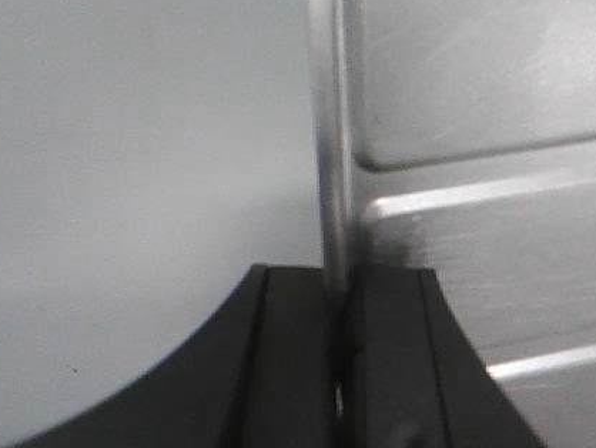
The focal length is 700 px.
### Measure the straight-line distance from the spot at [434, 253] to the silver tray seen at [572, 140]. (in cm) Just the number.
3.2

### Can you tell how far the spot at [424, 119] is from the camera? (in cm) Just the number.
11.6

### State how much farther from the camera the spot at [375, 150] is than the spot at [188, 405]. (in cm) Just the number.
4.2

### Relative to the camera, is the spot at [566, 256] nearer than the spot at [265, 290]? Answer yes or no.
no

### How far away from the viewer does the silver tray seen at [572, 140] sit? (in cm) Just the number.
12.3

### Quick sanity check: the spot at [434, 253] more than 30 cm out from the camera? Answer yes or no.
no

